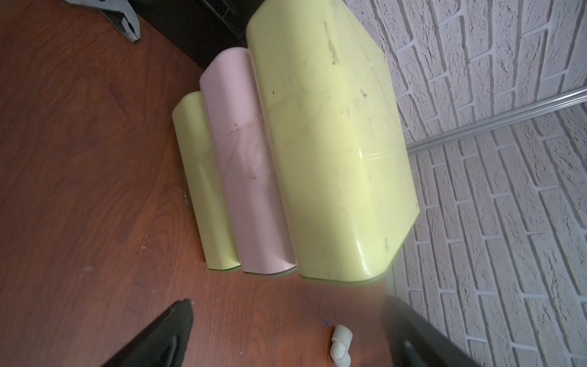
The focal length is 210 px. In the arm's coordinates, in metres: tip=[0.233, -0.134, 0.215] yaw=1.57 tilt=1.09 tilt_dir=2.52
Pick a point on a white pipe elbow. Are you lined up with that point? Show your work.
White pipe elbow: pixel (340, 344)
Where the gripper would land if it went straight down: (150, 281)
Error right in the picture ≈ 0.350 m
Error up in the picture ≈ -0.128 m
Picture right, in the arm's axes = (cos(yaw), sin(yaw)) = (cos(1.57), sin(1.57)) = (0.001, 1.000)
Picture up, in the arm's axes = (-sin(yaw), cos(yaw)) = (-1.000, 0.001)
Move = error right * picture right + error up * picture up = 0.350 * (0.001, 1.000) + (-0.128) * (-1.000, 0.001) = (0.128, 0.350) m
Goal = tip + move = (0.233, -0.134) + (0.128, 0.350) = (0.361, 0.216) m
Length of the move = sqrt(0.128^2 + 0.350^2) = 0.373 m
Lined up (within 0.02 m)? 0.373 >= 0.02, so no
